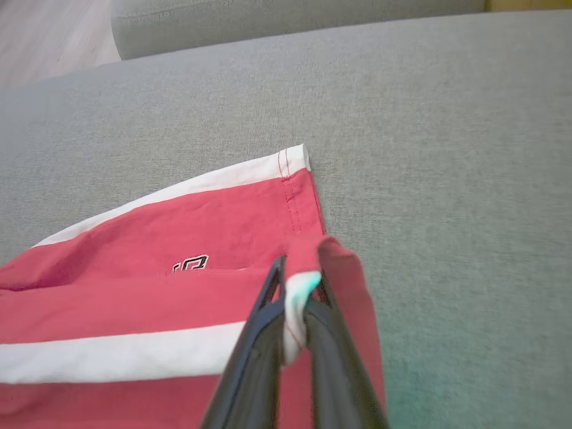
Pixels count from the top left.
Depth estimate for the spot at <407, 105>, please. Answer in mm.
230 millimetres
Of the two, the grey backrest at pixel <266, 18> and the spot at <437, 403>, which is closest to the camera?
The spot at <437, 403>
How far does the camera sit from the spot at <324, 122> in mm?
242 millimetres
What's the distance between the grey backrest at pixel <266, 18> and the spot at <437, 403> in mm?
478 millimetres
